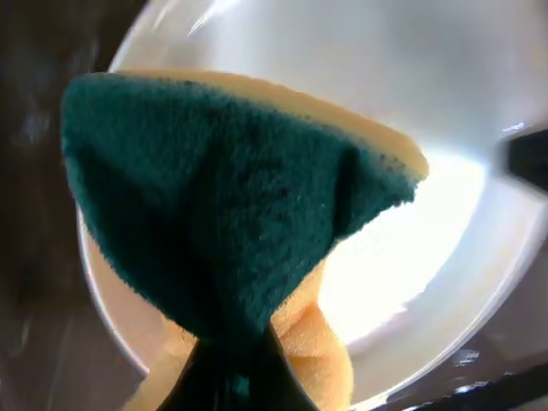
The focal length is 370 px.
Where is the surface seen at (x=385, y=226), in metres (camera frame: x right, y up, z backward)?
(0.049, -0.009, -0.169)

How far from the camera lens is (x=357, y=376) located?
18.8 cm

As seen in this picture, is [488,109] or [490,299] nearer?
[488,109]

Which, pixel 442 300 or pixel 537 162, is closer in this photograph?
pixel 537 162

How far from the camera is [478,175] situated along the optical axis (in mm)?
180

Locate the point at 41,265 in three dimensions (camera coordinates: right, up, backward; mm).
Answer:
(-78, -20, -117)

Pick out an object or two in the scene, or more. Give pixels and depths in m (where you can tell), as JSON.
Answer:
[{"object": "sponge", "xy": [231, 217]}, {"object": "plate", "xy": [446, 230], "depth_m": 0.183}]

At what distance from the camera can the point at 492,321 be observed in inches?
8.67

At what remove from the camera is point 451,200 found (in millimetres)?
179

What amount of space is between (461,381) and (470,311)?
51 mm

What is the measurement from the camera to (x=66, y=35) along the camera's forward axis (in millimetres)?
102

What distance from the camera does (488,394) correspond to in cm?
23.9

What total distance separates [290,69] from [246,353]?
0.321ft

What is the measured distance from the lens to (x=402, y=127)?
0.156 metres

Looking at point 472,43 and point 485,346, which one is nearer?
point 472,43

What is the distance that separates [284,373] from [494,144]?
160 millimetres

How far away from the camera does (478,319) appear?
0.696 feet

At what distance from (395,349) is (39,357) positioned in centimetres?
16.3
